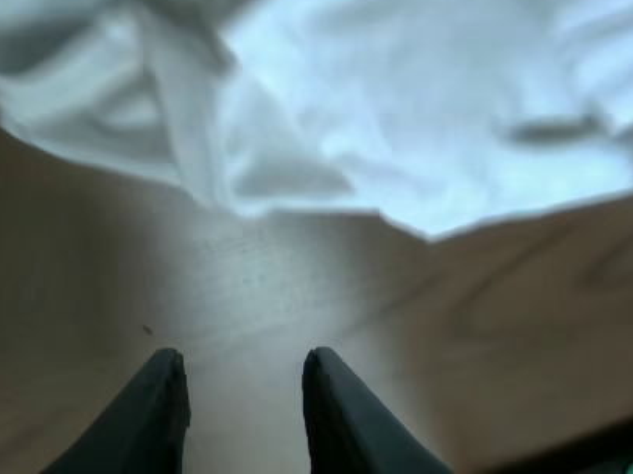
how far left-right is the white cloth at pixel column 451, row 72 relative to the hand
(Unit: millimeters) No need to be exact.
right: 98
Up or down, going by the wrist camera, to point the end effector at the white cloth?
up
Moving forward 80 millimetres along where it's aimed, does the hand stay short of the white cloth? Return a boolean.
True
